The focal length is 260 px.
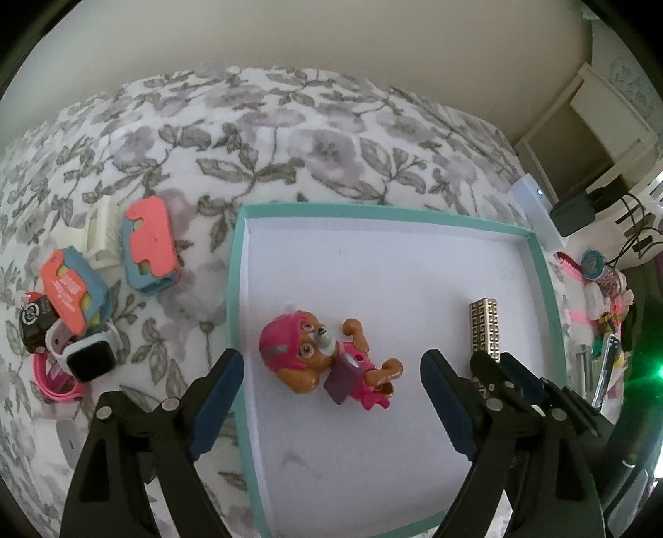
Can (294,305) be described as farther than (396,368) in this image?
Yes

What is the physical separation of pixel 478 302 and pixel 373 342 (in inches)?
3.76

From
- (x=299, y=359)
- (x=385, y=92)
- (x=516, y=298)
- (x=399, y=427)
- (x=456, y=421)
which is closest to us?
(x=456, y=421)

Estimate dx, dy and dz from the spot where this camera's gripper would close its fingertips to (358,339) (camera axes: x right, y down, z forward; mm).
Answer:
(17, -2, 19)

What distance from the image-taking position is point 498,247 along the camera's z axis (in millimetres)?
222

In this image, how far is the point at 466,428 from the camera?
6.5cm

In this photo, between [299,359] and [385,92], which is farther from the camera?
[385,92]

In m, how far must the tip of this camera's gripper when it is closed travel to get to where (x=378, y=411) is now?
0.063

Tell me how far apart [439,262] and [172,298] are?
207mm

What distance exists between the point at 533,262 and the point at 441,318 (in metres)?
0.147

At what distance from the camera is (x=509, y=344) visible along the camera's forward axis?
0.191 meters

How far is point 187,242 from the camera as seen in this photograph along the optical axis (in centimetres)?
16.6

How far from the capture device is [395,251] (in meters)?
0.192

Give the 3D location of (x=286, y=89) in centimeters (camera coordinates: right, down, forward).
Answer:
(-5.5, -24.6, 24.7)

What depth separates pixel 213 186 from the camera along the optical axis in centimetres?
18.3

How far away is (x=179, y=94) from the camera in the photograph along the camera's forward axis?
21.9 cm

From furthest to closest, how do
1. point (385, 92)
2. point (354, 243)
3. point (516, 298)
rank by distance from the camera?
1. point (385, 92)
2. point (516, 298)
3. point (354, 243)

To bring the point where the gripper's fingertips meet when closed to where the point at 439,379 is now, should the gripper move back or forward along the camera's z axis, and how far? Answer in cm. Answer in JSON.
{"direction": "back", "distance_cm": 3.9}

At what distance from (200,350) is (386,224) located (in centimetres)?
16.0

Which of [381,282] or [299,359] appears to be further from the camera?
[381,282]

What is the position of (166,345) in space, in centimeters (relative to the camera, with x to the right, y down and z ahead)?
(-10.9, 4.1, 14.1)

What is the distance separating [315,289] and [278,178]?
101 mm

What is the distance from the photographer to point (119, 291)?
0.469ft

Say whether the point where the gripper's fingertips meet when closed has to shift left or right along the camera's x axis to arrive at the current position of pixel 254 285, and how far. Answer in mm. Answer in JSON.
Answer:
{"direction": "left", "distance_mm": 50}

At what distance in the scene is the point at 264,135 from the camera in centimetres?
20.6

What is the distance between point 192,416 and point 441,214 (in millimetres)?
200

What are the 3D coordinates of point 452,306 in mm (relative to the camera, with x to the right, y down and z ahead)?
(98, 18, 189)
